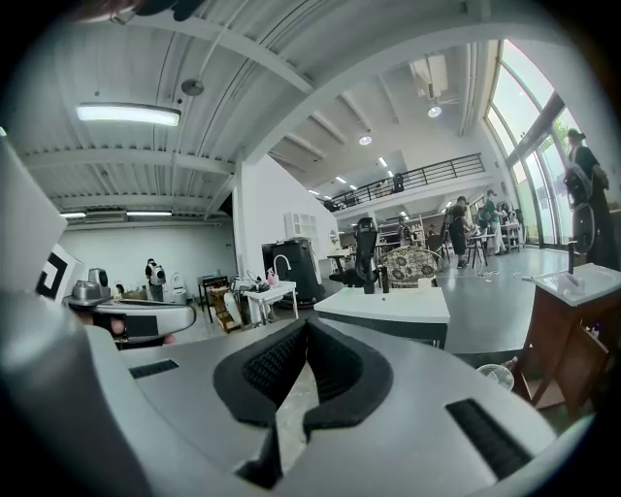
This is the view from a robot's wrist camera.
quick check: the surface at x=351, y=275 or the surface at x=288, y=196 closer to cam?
The surface at x=351, y=275.
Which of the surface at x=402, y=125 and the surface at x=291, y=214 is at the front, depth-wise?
The surface at x=291, y=214.
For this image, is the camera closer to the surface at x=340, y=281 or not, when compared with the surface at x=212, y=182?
Yes.
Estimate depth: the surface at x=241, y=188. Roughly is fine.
2.0 metres.
